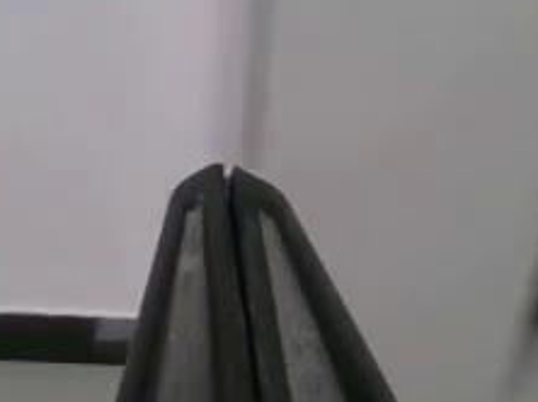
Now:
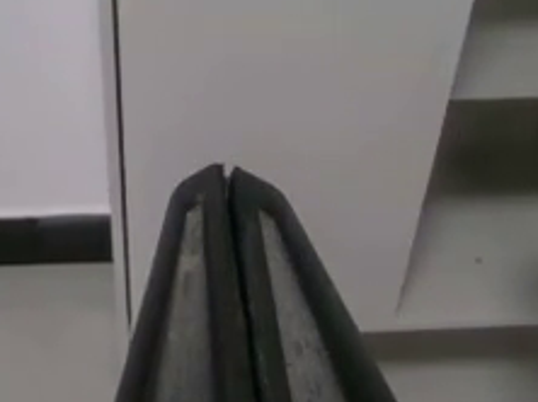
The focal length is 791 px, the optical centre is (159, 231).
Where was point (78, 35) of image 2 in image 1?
[199, 152]
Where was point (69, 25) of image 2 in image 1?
[191, 143]
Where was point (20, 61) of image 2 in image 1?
[143, 173]
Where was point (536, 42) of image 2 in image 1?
out of view
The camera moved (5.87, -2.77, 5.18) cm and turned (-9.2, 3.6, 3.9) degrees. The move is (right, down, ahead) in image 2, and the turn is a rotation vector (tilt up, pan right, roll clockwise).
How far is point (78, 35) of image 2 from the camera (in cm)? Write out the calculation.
In image 1: (199, 152)
Lens distortion: small
With the camera's turn undone = (199, 152) rotated by (9.2, -3.6, -3.9) degrees = (140, 20)
Shift in x = 140 − 78 = 62 px
Pixels from centre = 140 − 159 = -19 px
Depth = (focal length × move right − pixels from centre × move ahead) / shift = (791 × 5.87 − (-19) × 5.18) / 62 = (4643.17 − (-98.42)) / 62 = 4741.59 / 62 = 76.5 cm
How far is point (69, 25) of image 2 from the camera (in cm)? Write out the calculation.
In image 1: (191, 143)
Lens distortion: small
With the camera's turn undone = (191, 143) rotated by (9.2, -3.6, -3.9) degrees = (131, 11)
Shift in x = 131 − 69 = 62 px
Pixels from centre = 131 − 159 = -28 px
Depth = (focal length × move right − pixels from centre × move ahead) / shift = (791 × 5.87 − (-28) × 5.18) / 62 = (4643.17 − (-145.04)) / 62 = 4788.21 / 62 = 77.2 cm
